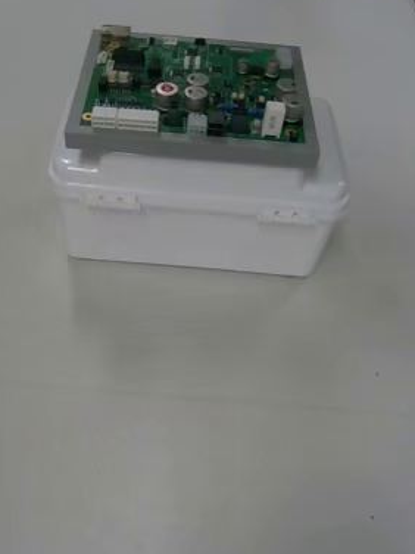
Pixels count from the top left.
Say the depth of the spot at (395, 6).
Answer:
approximately 100.7 cm
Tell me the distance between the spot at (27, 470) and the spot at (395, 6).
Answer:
approximately 95.4 cm
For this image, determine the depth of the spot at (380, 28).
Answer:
approximately 94.5 cm
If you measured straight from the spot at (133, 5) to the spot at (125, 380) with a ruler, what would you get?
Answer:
approximately 67.8 cm
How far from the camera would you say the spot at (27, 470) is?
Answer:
approximately 41.7 cm
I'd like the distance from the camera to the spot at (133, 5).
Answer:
approximately 91.8 cm
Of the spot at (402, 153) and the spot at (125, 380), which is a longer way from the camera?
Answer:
the spot at (402, 153)
